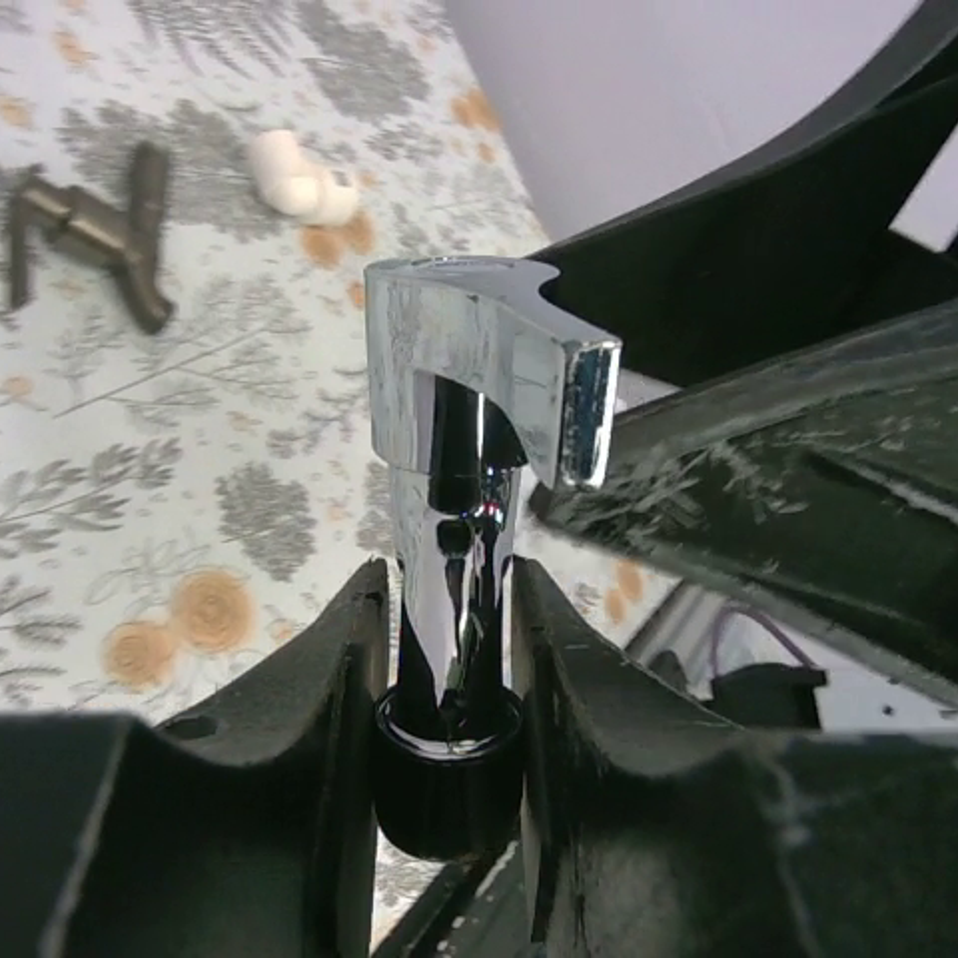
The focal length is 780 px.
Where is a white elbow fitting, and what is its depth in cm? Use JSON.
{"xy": [304, 174], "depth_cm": 45.9}
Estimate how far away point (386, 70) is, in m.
0.625
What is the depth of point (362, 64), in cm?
59.9
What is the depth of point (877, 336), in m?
0.099
